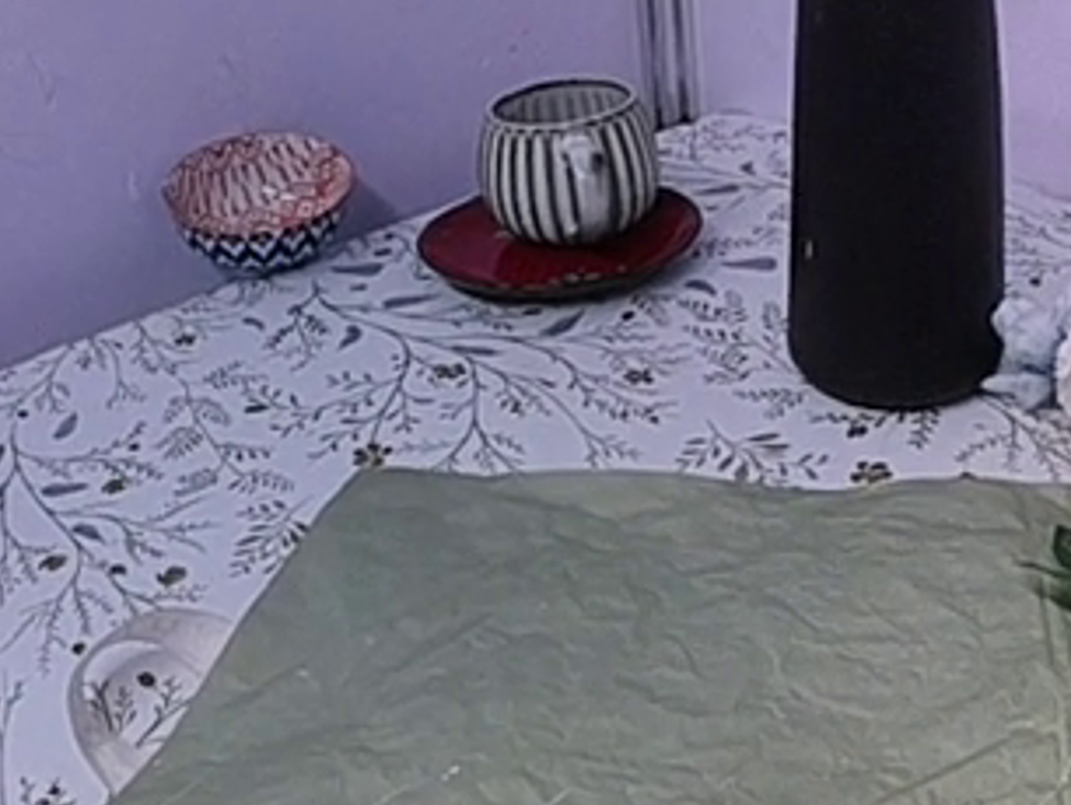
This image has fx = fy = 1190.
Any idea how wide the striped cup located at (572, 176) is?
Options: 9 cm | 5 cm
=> 9 cm
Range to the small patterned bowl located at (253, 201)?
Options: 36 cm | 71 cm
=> 71 cm
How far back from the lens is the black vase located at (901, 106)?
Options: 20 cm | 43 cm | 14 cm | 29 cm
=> 43 cm
